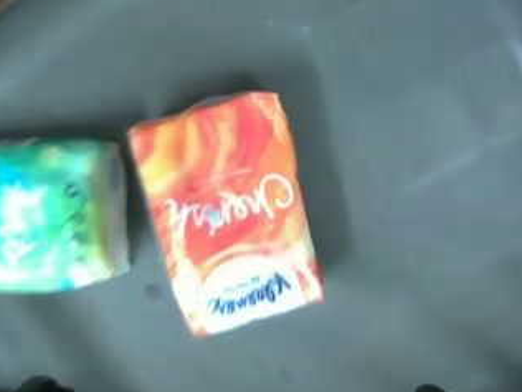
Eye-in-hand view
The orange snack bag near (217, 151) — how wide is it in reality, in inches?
approximately 1.9 inches
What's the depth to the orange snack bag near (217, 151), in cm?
approximately 17.8 centimeters
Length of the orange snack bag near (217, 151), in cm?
approximately 7.6 centimeters
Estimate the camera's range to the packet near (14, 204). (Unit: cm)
approximately 18.6 centimeters
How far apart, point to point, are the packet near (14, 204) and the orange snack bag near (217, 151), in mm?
approximately 73 millimeters
